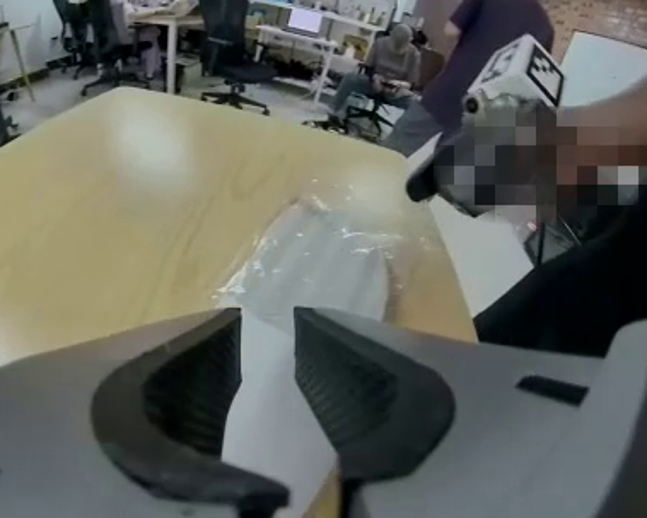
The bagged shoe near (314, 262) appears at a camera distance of 25 centimeters.
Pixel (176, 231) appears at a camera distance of 22 centimeters.
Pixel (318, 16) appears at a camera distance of 188 centimeters.
